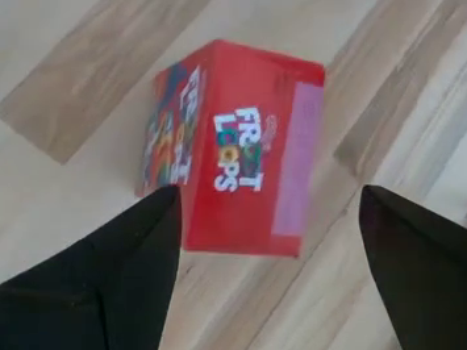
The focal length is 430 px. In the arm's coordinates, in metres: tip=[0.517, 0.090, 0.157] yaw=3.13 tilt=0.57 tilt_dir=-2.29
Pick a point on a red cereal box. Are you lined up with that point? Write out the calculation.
Red cereal box: at (233, 129)
Where the gripper would land: (149, 179)
Gap right in the image ≈ 0.007 m
Gap up in the image ≈ 0.022 m
Image right, in the arm's axes = (cos(yaw), sin(yaw)) = (cos(3.13), sin(3.13)) = (-1.000, 0.012)
Image up, in the arm's axes = (-sin(yaw), cos(yaw)) = (-0.012, -1.000)
Move = gap right * image right + gap up * image up = 0.007 * (-1.000, 0.012) + 0.022 * (-0.012, -1.000) = (-0.007, -0.022) m
New position = tip + move = (0.517, 0.090) + (-0.007, -0.022) = (0.510, 0.068) m
Length of the move = sqrt((-0.007)^2 + (-0.022)^2) = 0.023 m
Lined up (within 0.02 m)? 0.023 >= 0.02, so no
